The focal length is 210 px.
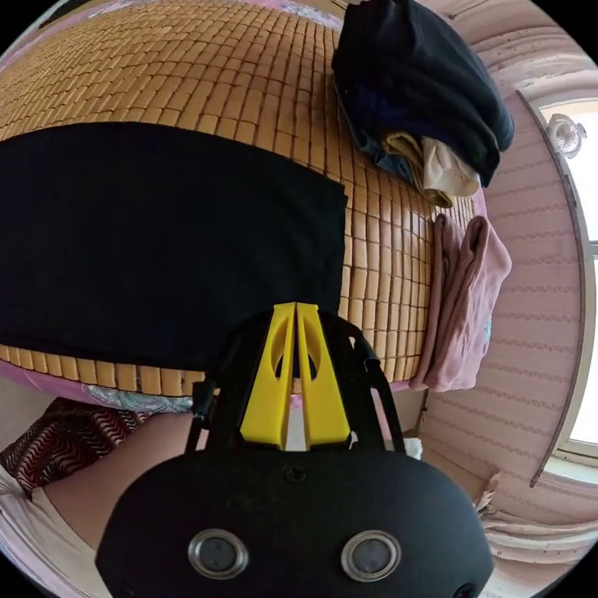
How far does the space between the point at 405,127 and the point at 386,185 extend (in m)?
0.114

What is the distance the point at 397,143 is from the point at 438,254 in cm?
21.2

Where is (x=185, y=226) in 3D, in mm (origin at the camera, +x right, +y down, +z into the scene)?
(-111, -72, 188)

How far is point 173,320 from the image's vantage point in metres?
0.185

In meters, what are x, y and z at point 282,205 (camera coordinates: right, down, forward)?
(-0.018, -0.104, 0.228)

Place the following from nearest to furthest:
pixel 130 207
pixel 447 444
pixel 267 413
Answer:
pixel 267 413, pixel 130 207, pixel 447 444

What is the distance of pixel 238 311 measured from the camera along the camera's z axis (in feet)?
0.693

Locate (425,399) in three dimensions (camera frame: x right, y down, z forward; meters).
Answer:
(0.850, 0.661, 1.194)

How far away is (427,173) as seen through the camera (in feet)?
0.785

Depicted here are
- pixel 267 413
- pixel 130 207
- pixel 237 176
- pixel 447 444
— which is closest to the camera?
pixel 267 413

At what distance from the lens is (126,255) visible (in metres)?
0.165

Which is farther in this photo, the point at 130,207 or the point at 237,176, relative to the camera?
the point at 237,176

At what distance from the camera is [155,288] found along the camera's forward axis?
177mm

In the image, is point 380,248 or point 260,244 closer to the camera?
point 260,244

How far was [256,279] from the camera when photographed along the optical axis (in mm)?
218

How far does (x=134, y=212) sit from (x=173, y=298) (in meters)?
0.097

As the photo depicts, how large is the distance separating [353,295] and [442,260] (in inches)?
8.81

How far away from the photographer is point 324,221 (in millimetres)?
251

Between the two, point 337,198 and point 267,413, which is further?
point 337,198

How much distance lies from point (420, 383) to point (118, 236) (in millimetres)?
465

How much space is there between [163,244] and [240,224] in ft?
0.263

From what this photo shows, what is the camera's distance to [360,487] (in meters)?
0.038

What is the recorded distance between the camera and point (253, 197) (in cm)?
21.5
